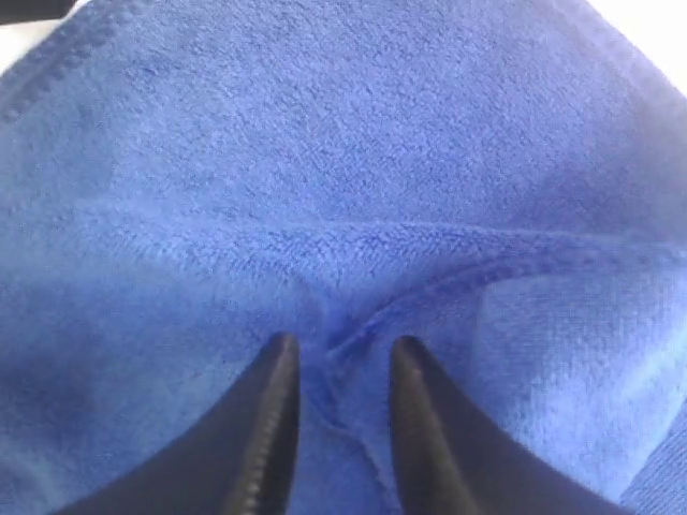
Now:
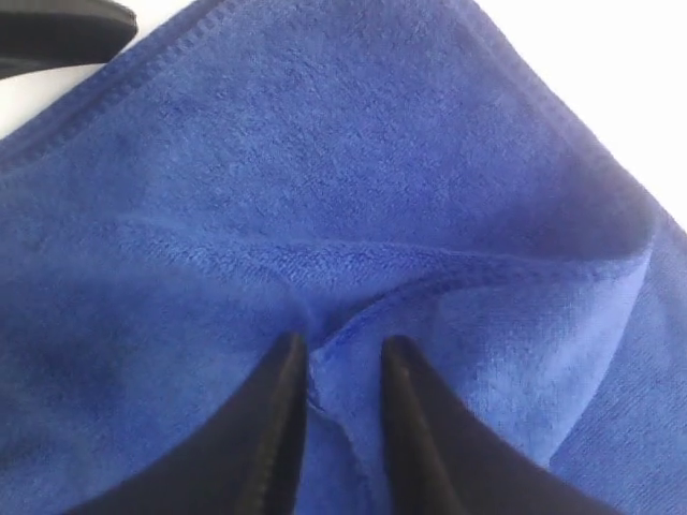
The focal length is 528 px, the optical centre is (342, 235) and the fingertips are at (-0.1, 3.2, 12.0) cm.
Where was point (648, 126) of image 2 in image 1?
out of view
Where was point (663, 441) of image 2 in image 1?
out of view
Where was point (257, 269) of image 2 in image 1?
[245, 262]
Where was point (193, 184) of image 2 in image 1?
[169, 159]
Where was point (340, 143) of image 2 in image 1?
[346, 101]
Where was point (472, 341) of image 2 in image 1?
[526, 350]
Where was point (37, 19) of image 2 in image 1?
out of view
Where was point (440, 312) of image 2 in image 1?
[485, 310]
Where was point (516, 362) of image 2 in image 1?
[585, 378]
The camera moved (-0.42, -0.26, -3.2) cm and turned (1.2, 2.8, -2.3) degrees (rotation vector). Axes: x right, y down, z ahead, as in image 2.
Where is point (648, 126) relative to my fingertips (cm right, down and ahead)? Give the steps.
Same point in image 1: out of view, so can't triangulate
Estimated depth ≈ 17.8 cm
Right of the camera = (x - centre x) × depth / focal length = (648 - 342) × 17.8 / 528 = 10.3 cm
Down from the camera = (y - centre y) × depth / focal length = (126 - 235) × 17.8 / 528 = -3.7 cm
From the fingertips = (right, down, depth) - fingertips = (10.3, -3.7, 17.8) - (-0.1, 3.2, 12.0) = (10.4, -6.9, 5.8) cm
Between the fingers? no
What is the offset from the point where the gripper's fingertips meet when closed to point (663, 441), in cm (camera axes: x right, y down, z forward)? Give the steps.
Same point in image 1: out of view, so can't triangulate
Estimated depth ≈ 16.1 cm
Right of the camera = (x - centre x) × depth / focal length = (663 - 342) × 16.1 / 528 = 9.8 cm
Down from the camera = (y - centre y) × depth / focal length = (441 - 235) × 16.1 / 528 = 6.3 cm
From the fingertips = (right, down, depth) - fingertips = (9.8, 6.3, 16.1) - (-0.1, 3.2, 12.0) = (9.9, 3.1, 4.1) cm
Between the fingers? no
